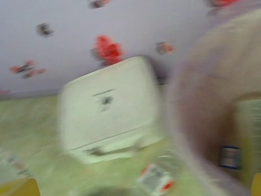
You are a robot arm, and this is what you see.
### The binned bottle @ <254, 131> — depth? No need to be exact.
~37 cm

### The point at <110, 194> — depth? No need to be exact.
~53 cm

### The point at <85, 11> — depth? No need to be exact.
~54 cm

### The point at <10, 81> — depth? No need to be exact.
~84 cm

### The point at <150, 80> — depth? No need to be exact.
~56 cm

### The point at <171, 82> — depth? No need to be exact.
~27 cm

